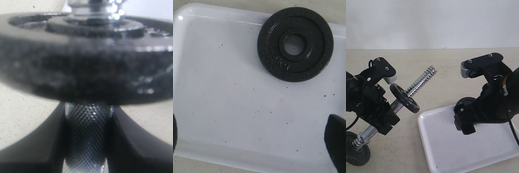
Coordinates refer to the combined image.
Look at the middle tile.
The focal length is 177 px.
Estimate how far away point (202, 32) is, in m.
0.241
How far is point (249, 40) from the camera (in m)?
0.237
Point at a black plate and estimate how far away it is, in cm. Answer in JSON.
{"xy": [295, 44], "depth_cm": 22.0}
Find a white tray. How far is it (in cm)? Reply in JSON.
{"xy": [229, 90], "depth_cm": 23.0}
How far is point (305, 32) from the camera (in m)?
0.211
